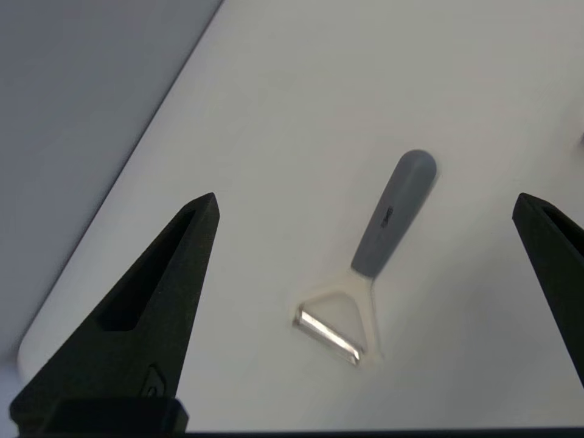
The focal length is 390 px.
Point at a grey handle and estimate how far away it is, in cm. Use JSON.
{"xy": [404, 193], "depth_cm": 23.4}
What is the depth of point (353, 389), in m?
0.27
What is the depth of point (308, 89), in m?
0.28
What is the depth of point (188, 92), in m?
0.31
